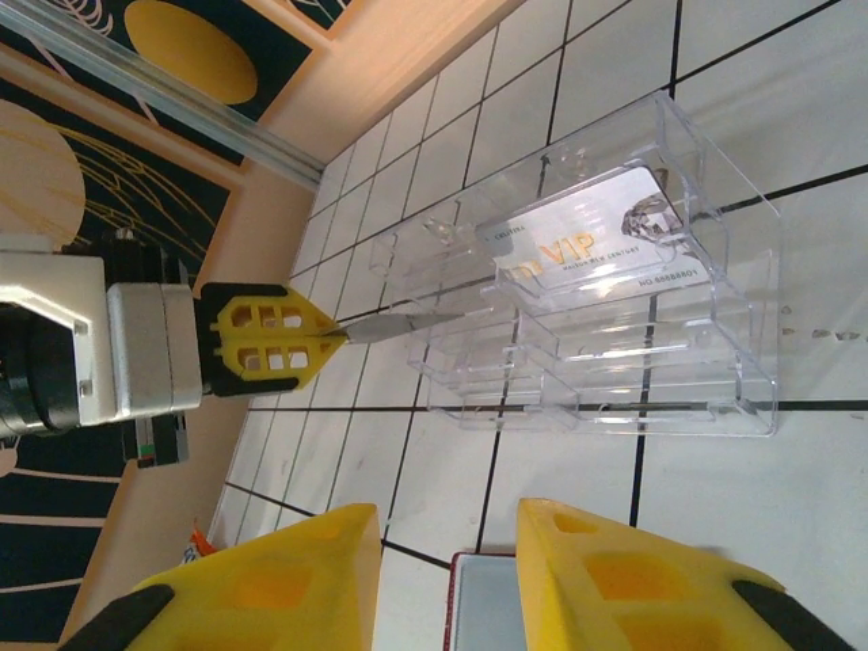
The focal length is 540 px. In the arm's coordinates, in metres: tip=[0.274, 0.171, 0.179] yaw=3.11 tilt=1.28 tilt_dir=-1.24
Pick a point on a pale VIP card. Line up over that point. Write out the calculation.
Pale VIP card: pixel (597, 244)
Where the gripper would land: (830, 625)
Error right in the image ~ -0.004 m
Error up in the image ~ 0.134 m
Image right, in the arm's axes = (cos(yaw), sin(yaw)) = (cos(3.11), sin(3.11)) = (-1.000, 0.032)
Image up, in the arm's axes = (-sin(yaw), cos(yaw)) = (-0.032, -1.000)
Move = error right * image right + error up * image up = -0.004 * (-1.000, 0.032) + 0.134 * (-0.032, -1.000) = (0.000, -0.134) m
Target = tip + move = (0.274, 0.171) + (0.000, -0.134) = (0.274, 0.037) m
Distance to move = sqrt(0.000**2 + (-0.134)**2) = 0.134 m
Already lined up (within 0.02 m)? 0.134 >= 0.02, so no
